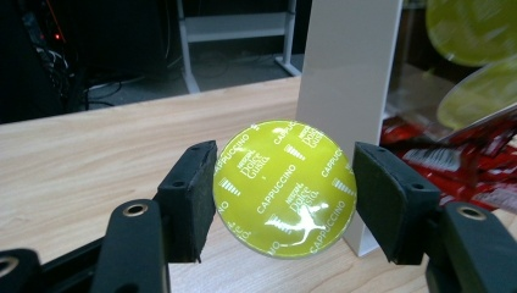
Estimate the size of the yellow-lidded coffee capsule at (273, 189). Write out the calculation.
Actual size: about 4.5 cm
Endpoints: (213, 189), (355, 189)
Size in pixels = 355 - 213 = 142 px
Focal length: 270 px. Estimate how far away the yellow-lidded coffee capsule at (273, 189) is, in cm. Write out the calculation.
Depth = focal length * actual size / size in pixels = 270 * 4.5 / 142 = 8.6 cm
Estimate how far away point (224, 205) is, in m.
0.079
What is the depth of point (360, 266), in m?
0.228
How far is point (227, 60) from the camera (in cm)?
204.9
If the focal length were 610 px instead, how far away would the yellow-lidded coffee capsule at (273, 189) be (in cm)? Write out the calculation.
Depth = focal length * actual size / size in pixels = 610 * 4.5 / 142 = 19.3 cm
